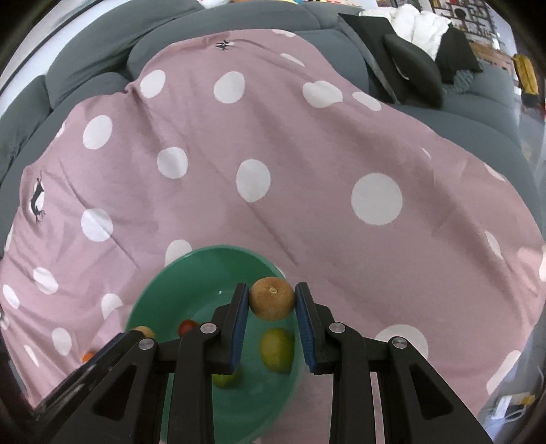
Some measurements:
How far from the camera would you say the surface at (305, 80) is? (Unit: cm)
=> 27.6cm
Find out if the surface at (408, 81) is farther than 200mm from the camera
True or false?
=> true
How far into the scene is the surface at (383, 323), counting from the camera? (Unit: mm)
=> 191mm
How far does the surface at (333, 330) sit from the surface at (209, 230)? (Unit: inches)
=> 12.5in
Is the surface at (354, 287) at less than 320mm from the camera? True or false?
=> true
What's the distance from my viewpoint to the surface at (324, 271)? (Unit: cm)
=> 25.5cm
